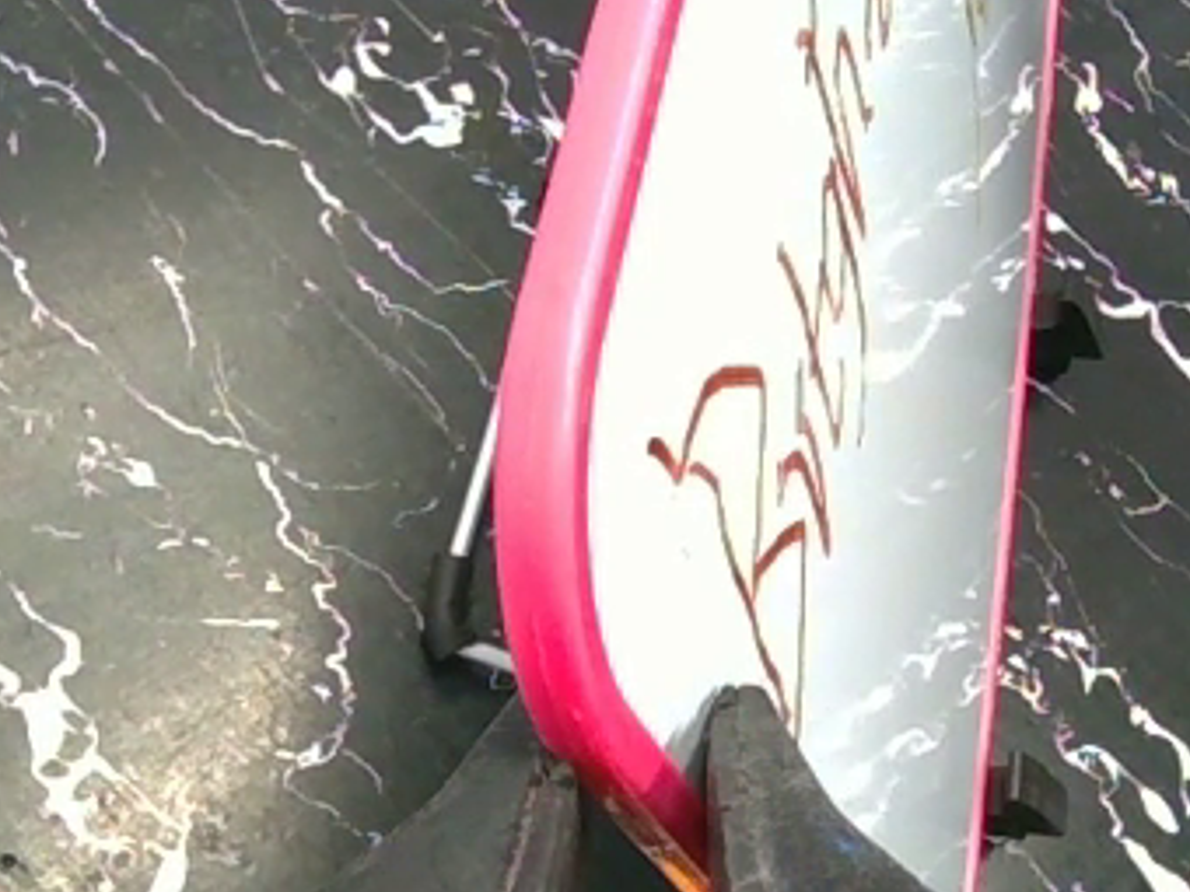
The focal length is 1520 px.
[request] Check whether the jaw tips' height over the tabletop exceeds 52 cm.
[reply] no
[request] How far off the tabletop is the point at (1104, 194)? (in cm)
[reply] about 0.0 cm
